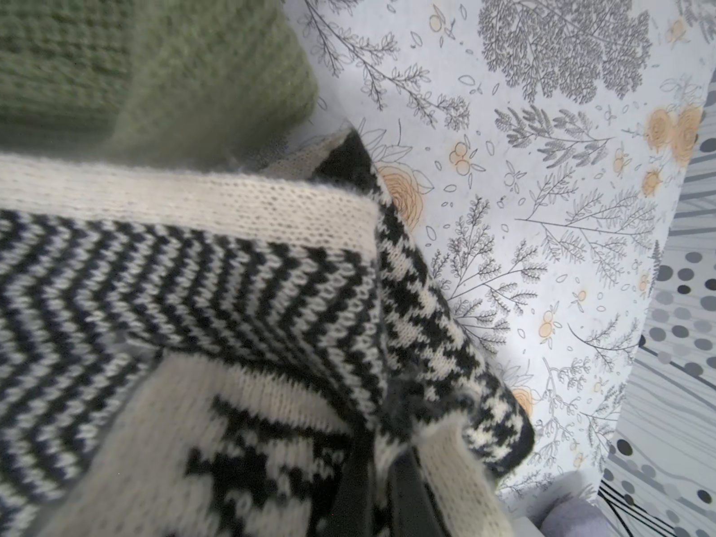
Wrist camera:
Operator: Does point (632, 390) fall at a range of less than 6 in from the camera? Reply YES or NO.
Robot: NO
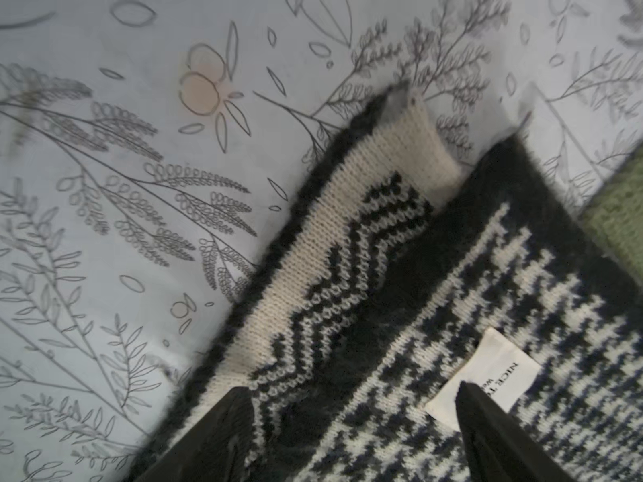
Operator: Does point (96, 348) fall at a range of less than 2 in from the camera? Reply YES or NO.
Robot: NO
